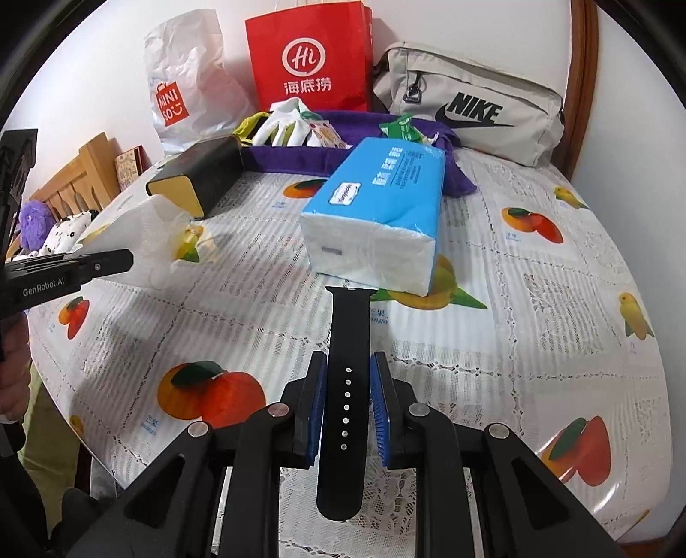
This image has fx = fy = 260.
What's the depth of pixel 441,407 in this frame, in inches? Estimated at 5.2 in.
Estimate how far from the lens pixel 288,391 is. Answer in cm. Its depth is about 9.3 cm.
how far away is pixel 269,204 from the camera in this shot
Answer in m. I'd estimate 0.270 m.
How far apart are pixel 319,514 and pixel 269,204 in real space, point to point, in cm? ~28.0 cm
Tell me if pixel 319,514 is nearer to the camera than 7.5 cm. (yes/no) no
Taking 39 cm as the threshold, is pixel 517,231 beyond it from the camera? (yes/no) no
